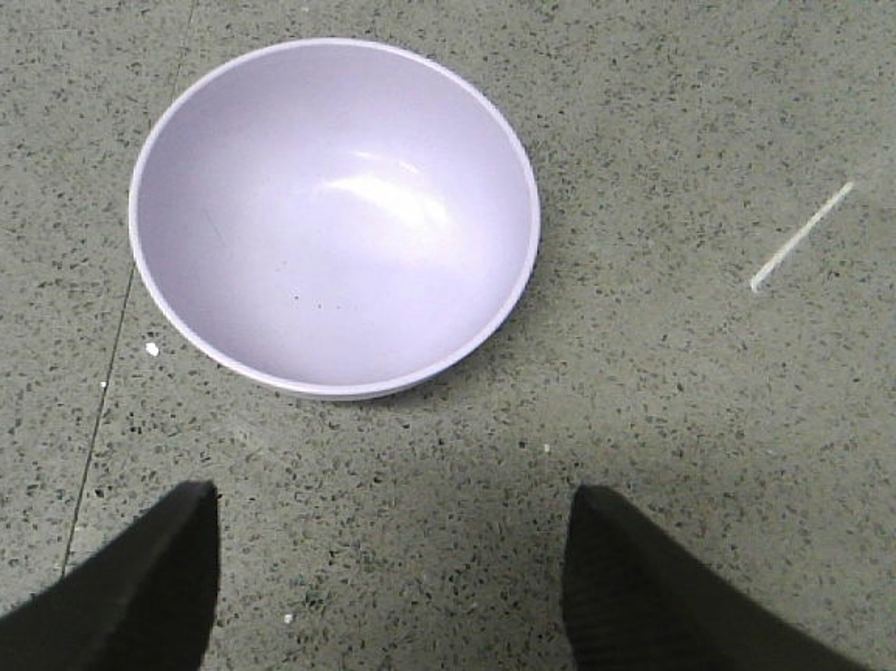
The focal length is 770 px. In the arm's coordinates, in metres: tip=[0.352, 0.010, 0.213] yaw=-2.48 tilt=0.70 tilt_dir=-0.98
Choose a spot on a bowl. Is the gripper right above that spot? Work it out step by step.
Bowl: at (334, 205)
Where the gripper would land: (363, 577)
Error right in the picture ≈ -0.015 m
Error up in the picture ≈ 0.140 m
Picture right, in the arm's axes = (cos(yaw), sin(yaw)) = (cos(-2.48), sin(-2.48)) = (-0.789, -0.614)
Picture up, in the arm's axes = (-sin(yaw), cos(yaw)) = (0.614, -0.789)
Move = error right × picture right + error up × picture up = -0.015 × (-0.789, -0.614) + 0.140 × (0.614, -0.789) = (0.098, -0.101) m
Target = tip + move = (0.352, 0.010) + (0.098, -0.101) = (0.450, -0.091) m
Distance to move = √(0.098² + (-0.101)²) = 0.141 m
Lined up (within 0.02 m)? 0.141 ≥ 0.02, so no
